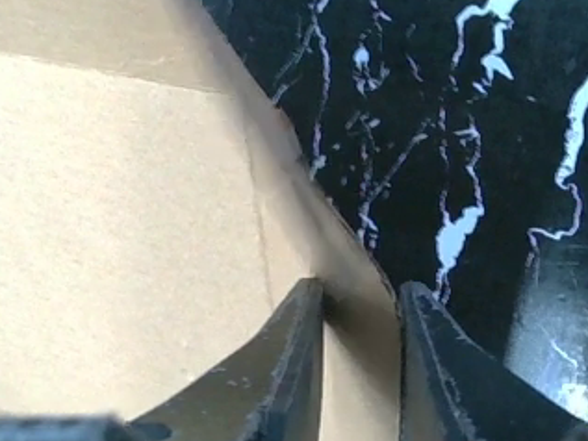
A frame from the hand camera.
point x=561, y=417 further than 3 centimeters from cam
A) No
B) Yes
B
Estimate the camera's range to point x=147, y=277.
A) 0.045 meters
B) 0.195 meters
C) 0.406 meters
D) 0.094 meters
B
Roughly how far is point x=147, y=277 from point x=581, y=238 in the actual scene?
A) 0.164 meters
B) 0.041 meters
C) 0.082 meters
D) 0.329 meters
A
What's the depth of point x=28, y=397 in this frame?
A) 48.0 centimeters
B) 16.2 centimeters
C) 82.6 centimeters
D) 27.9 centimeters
D
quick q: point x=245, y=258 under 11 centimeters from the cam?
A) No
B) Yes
A
